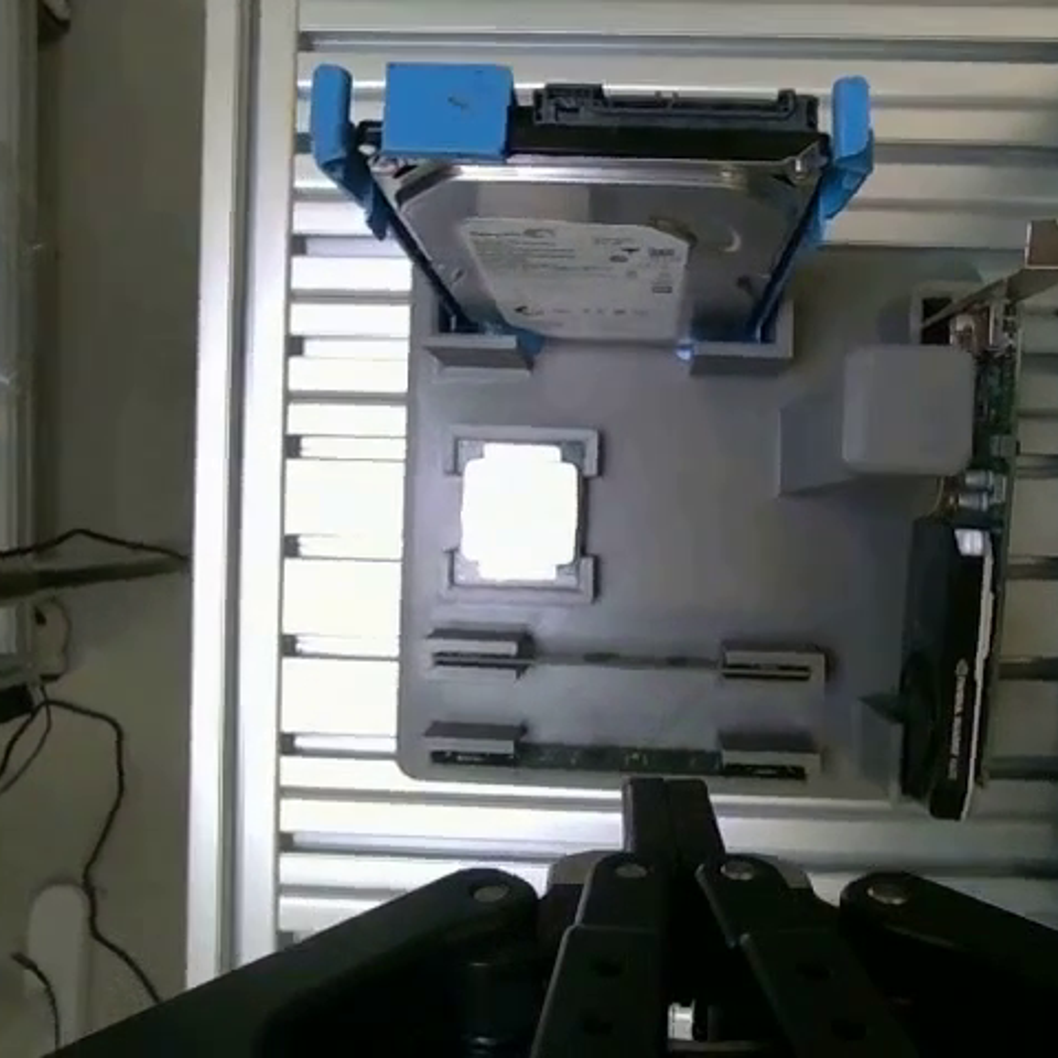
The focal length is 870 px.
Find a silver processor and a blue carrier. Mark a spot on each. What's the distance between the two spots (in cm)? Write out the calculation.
Silver processor: pixel (519, 514), depth ≈ 32.2 cm
Blue carrier: pixel (591, 245), depth ≈ 22.8 cm
Gap across the image ≈ 7.3 cm
Depth gap = 32.2 − 22.8 = 9.4 cm
Straight-line distance = √(gap across the image² + depth gap²) = √(7.3² + 9.4²) = 11.9 cm
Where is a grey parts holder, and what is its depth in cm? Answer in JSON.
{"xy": [646, 552], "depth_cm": 33.3}
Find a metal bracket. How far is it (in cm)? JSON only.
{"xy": [1052, 254], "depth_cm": 21.0}
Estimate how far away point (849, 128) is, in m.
0.173
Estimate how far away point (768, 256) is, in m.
0.233
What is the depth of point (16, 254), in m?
1.080
